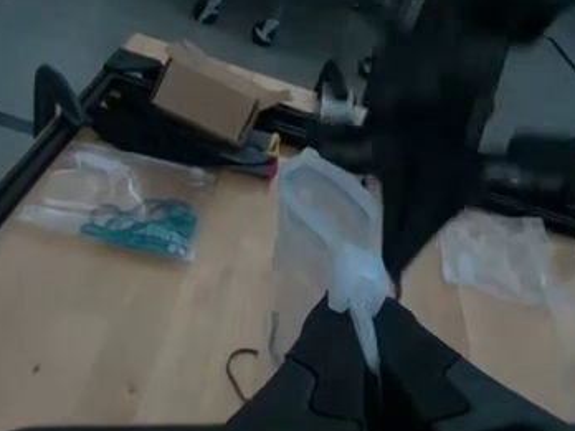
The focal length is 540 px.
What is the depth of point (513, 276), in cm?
67.5
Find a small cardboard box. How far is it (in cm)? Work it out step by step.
Location: (204, 94)
Edge pixels: (163, 71), (256, 117)
Size in pixels = sqrt((256 - 163)^2 + (117 - 71)^2) = 104 px
True size: about 10.9 cm
Distance from the camera = focal length * true size / size in pixels = 540 * 10.9 / 104 = 56.6 cm
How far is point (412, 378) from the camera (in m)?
0.069
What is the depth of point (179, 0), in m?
2.798
